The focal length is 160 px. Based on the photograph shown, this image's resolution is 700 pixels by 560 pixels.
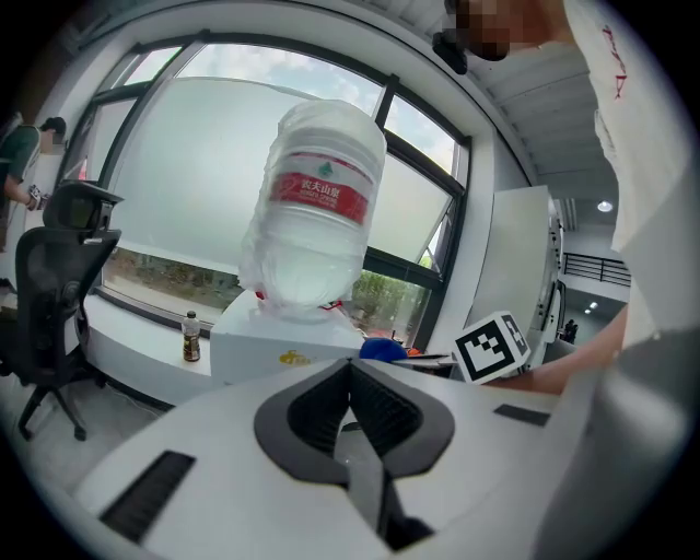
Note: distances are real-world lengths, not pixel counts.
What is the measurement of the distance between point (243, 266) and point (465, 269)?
54.37 inches

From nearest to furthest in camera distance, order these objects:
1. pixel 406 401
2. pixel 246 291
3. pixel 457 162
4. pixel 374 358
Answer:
pixel 406 401 → pixel 374 358 → pixel 246 291 → pixel 457 162

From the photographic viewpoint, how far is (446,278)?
1.24m

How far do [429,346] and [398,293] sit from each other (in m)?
0.53

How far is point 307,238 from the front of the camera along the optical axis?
0.28 metres

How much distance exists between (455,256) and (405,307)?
2.010 feet

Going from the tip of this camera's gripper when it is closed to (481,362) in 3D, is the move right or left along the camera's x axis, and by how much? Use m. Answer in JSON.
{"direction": "right", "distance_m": 0.133}

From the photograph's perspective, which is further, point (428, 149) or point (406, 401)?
point (428, 149)

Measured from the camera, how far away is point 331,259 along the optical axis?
0.996 ft

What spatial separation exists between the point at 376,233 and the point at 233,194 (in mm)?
922

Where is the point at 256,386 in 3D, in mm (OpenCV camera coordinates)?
(-45, 52, 65)

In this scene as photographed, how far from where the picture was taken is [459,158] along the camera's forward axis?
4.036 ft

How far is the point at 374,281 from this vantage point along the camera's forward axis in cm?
122.8

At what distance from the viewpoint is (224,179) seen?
0.71m

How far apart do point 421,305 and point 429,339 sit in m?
0.30

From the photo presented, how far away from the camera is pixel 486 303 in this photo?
92.7 cm

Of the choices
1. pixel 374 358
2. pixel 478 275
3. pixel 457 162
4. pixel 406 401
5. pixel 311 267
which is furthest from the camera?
pixel 457 162

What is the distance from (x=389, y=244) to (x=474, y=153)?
50.83 inches

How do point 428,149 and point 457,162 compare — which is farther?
point 457,162

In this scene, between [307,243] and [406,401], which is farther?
[307,243]

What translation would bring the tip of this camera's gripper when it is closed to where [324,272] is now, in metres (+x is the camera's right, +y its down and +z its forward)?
(-0.055, -0.065, 0.196)

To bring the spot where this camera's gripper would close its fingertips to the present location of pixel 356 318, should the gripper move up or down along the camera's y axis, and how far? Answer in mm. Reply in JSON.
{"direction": "down", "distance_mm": 260}

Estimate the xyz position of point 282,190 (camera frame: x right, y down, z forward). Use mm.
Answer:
(-119, -157, 262)

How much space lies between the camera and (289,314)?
0.32 metres

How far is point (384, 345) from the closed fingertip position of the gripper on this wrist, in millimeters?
176

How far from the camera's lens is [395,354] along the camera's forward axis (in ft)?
0.85

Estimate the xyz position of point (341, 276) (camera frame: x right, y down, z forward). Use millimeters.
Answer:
(-16, -6, 336)
